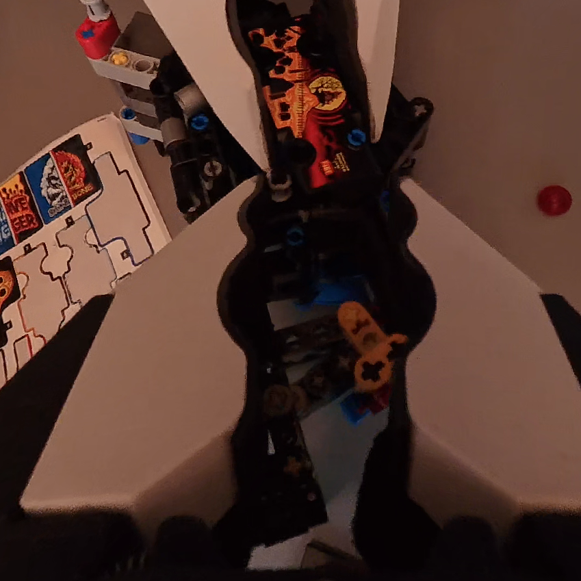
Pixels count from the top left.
[request] is the camera less than 10 centimeters away from the point at (499, 207)
True or false?
[reply] false
[request] Find the distance between the point at (534, 520) and the point at (337, 443). Reply in plain English.
[reply] I get 13.6 centimeters.
[request] The point at (460, 102) is how far from the camera? Reply in plain English.
[reply] Looks like 20.3 centimeters.
[request] What distance separates the point at (99, 410) from the point at (460, 102)? Reply in plain English.
[reply] Roughly 17.9 centimeters.
[request] Between the point at (337, 443) and the point at (32, 318), which is nearer the lens? Reply in plain English.
[reply] It looks like the point at (337, 443) is nearer.
[request] Which sits in front relative to the camera, the point at (251, 18) or the point at (99, 410)? Reply in plain English.
[reply] The point at (99, 410), it seems.
[request] Can you tell if the point at (534, 520) is more than 20 centimeters away from the camera? True or false?
[reply] false
[request] If I drew a straight line from the point at (499, 207) to the point at (32, 318), how long would it be? Reply in plain English.
[reply] roughly 20.0 centimeters
